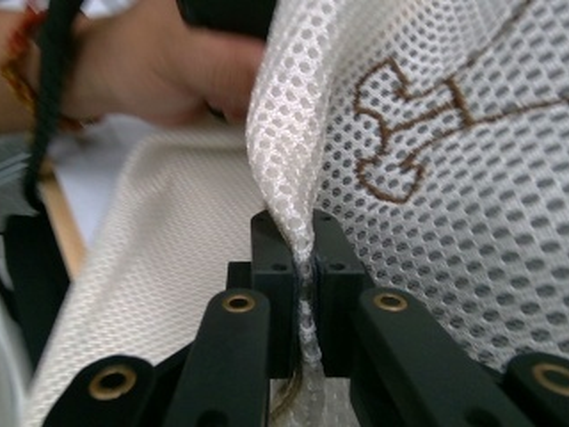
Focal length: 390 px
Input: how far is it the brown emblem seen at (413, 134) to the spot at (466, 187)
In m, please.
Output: About 0.039 metres, straight-line.
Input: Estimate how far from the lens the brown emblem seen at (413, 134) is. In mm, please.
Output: Close to 143 millimetres.
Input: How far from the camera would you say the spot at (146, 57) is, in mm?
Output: I'd estimate 153 millimetres.
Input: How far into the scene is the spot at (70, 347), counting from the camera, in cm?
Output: It's roughly 17.4 centimetres from the lens.
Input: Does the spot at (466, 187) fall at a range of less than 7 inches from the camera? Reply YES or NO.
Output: YES.
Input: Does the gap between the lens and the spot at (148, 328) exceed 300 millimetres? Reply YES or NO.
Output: NO.
